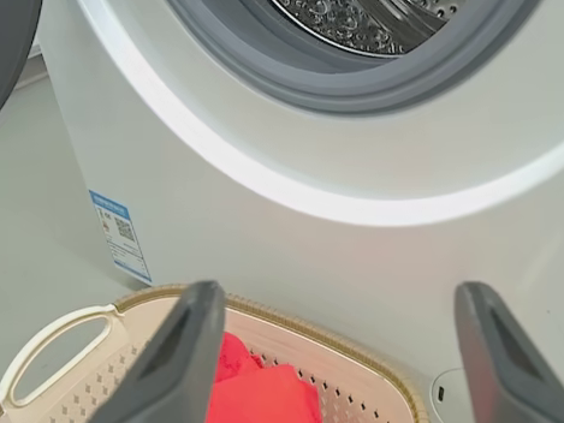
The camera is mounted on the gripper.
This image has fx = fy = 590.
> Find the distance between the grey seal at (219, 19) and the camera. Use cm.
44.0 cm
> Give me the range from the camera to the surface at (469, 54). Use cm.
32.3 cm
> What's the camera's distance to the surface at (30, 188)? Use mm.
908 mm
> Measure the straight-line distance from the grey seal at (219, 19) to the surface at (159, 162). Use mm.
148 mm
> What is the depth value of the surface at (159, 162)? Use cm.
53.3 cm
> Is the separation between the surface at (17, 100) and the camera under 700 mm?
no
